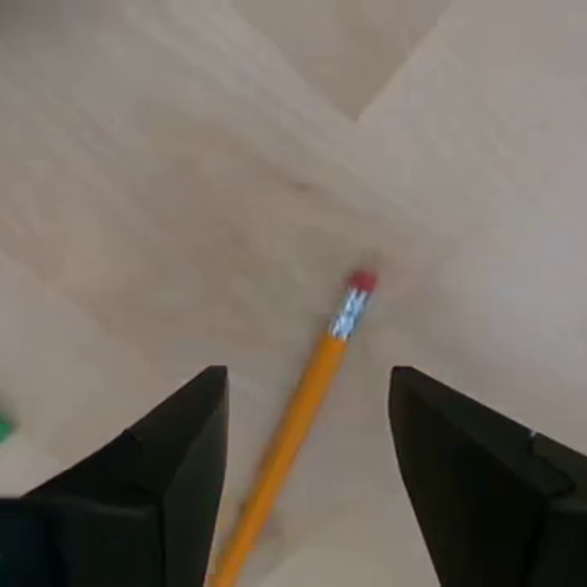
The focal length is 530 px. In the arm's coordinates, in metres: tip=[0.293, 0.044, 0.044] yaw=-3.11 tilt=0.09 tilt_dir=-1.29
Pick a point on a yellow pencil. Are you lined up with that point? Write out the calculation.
Yellow pencil: at (325, 364)
Spot straight below the gripper: (295, 307)
Offset right in the image ≈ 0.009 m
Offset up in the image ≈ -0.017 m
Image right, in the arm's axes = (cos(yaw), sin(yaw)) = (cos(-3.11), sin(-3.11)) = (-1.000, -0.032)
Image up, in the arm's axes = (-sin(yaw), cos(yaw)) = (0.032, -1.000)
Move = offset right * image right + offset up * image up = 0.009 * (-1.000, -0.032) + (-0.017) * (0.032, -1.000) = (-0.010, 0.017) m
Goal = tip + move = (0.293, 0.044) + (-0.010, 0.017) = (0.283, 0.061) m
Length of the move = sqrt((-0.010)^2 + 0.017^2) = 0.01972 m
Lined up (within 0.02 m)? 0.01972 < 0.02, so yes
